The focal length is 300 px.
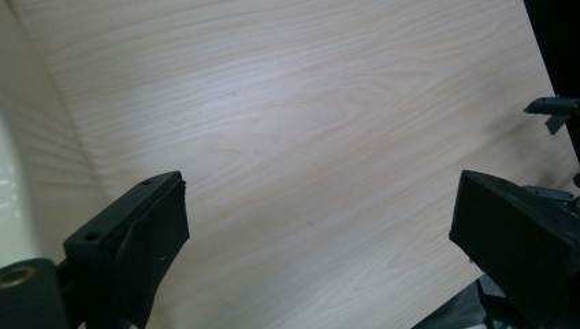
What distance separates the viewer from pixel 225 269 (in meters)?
0.26

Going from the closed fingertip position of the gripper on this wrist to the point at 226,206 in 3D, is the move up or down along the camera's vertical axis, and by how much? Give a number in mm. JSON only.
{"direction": "down", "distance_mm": 29}

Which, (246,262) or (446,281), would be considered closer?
(246,262)

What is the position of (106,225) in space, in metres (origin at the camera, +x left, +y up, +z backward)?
(0.040, -0.013, -0.065)

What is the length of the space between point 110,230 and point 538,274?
0.10 metres

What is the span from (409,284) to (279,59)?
10.53 inches

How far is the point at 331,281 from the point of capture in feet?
0.94

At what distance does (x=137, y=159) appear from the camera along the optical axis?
23.8cm

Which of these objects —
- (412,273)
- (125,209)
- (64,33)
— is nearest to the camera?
(125,209)

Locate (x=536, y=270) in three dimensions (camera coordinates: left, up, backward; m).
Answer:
(-0.056, -0.024, -0.067)

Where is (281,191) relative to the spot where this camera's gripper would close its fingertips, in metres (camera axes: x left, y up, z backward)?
(0.018, -0.017, -0.162)

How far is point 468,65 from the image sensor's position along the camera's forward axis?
35.9cm

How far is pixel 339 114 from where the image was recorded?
299 millimetres

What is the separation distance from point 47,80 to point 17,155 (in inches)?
5.93

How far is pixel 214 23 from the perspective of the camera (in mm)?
263

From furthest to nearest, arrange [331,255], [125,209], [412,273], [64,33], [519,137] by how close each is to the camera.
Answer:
1. [519,137]
2. [412,273]
3. [331,255]
4. [64,33]
5. [125,209]

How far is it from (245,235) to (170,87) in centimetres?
14.2

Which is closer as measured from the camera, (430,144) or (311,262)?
(311,262)

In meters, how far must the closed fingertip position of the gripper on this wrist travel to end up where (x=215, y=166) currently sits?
0.16

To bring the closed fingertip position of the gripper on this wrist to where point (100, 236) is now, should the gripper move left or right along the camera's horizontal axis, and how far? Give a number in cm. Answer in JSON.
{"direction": "left", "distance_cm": 4.8}

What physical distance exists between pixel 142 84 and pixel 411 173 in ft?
0.90

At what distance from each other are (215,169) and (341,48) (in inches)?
6.92

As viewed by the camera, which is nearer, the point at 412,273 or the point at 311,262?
the point at 311,262

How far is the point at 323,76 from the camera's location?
29.6 cm

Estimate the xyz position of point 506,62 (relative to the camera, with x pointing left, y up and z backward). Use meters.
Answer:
(-0.280, 0.132, -0.380)

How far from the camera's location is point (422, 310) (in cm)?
31.9

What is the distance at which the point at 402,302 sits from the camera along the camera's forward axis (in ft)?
1.02
